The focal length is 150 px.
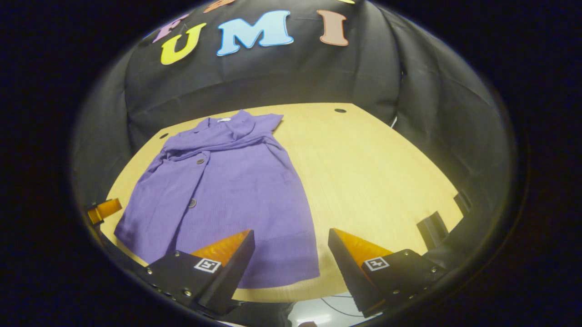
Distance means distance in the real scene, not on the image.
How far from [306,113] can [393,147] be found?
35.5 centimetres

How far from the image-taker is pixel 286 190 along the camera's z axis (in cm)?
25.1

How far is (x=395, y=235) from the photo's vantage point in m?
0.171

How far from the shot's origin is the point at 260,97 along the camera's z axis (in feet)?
2.041

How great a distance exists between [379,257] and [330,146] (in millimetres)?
320

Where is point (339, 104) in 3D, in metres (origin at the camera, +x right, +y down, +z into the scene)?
(0.239, -0.360, 0.651)

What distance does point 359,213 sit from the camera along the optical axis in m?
0.215

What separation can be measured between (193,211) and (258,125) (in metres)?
0.327

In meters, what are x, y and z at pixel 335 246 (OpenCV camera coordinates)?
(0.043, 0.089, 0.119)

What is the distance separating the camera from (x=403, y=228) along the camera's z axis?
176 millimetres

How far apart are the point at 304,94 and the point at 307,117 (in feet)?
0.762

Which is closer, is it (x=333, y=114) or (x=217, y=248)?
(x=217, y=248)

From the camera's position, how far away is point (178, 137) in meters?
0.374

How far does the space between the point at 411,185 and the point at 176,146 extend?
24.14 inches

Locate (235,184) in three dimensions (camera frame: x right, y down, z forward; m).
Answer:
(-0.109, 0.037, 0.264)

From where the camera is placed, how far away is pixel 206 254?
0.259ft

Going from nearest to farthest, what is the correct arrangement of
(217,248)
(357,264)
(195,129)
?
1. (357,264)
2. (217,248)
3. (195,129)

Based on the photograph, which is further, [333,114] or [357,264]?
[333,114]

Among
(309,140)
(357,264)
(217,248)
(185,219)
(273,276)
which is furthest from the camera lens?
(309,140)

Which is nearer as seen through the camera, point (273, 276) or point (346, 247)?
point (346, 247)

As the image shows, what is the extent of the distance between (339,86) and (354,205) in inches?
26.39

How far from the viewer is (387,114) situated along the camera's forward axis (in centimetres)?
63.8

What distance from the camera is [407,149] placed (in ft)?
1.137
